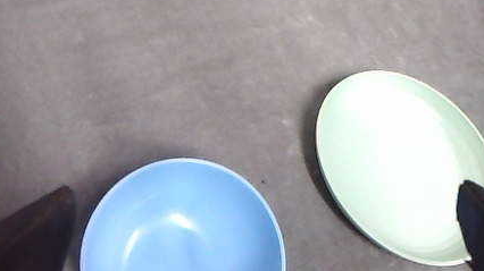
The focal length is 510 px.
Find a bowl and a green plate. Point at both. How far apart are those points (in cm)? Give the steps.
Bowl: at (183, 252), depth ≈ 39.8 cm
Green plate: at (398, 146), depth ≈ 52.5 cm
Gap in the image plane ≈ 20.7 cm
Depth gap = 52.5 - 39.8 = 12.7 cm
Straight-line distance = √(gap in the image plane² + depth gap²) = √(20.7² + 12.7²) = 24.3 cm
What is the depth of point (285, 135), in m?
0.488
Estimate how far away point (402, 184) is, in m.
0.501
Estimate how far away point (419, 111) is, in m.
0.556
